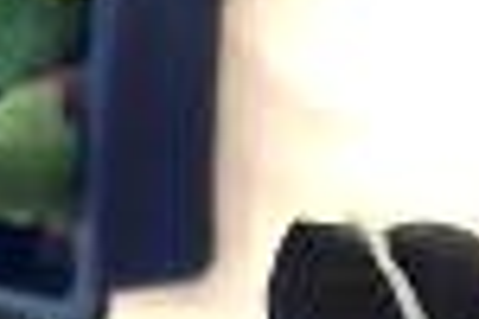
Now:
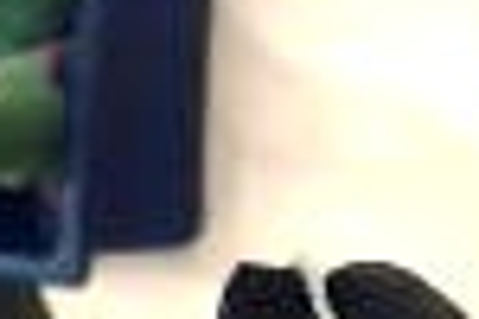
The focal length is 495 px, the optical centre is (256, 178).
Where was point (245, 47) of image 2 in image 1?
[253, 75]
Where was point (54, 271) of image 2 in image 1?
[66, 313]
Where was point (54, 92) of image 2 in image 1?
[63, 125]
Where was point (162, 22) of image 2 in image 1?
[171, 48]
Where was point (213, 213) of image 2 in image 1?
[225, 242]
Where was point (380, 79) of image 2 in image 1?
[396, 112]
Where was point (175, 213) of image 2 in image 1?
[186, 244]
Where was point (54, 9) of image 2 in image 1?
[59, 35]
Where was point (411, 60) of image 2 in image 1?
[429, 94]
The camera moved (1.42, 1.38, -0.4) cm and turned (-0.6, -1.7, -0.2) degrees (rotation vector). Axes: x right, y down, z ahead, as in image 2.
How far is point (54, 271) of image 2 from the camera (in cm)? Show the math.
In image 1: (66, 313)
Lens distortion: too large to triangulate
Depth ≈ 21.2 cm
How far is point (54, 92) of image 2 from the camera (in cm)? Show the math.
In image 1: (63, 125)
Lens distortion: too large to triangulate
Depth ≈ 21.5 cm
